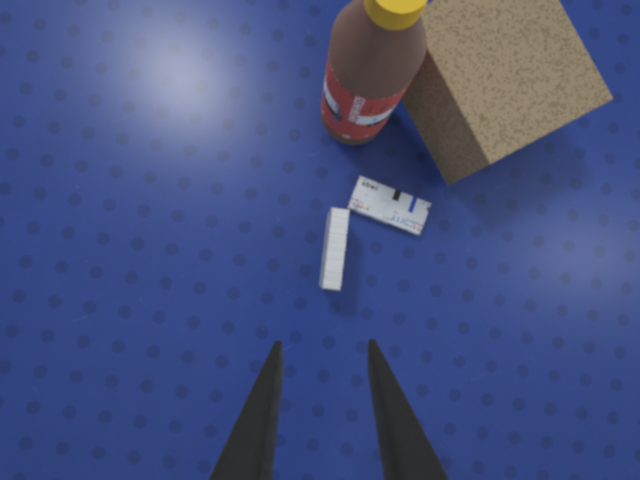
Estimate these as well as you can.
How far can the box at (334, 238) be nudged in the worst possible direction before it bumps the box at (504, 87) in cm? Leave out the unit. 9
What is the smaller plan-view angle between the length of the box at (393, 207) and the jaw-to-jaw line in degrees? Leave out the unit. 22
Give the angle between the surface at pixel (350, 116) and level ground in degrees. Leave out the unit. 90
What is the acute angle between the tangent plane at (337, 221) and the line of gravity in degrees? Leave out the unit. 90
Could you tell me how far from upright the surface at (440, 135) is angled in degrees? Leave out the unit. 0
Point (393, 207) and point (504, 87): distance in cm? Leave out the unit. 12
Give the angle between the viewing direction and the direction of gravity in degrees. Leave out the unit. 5
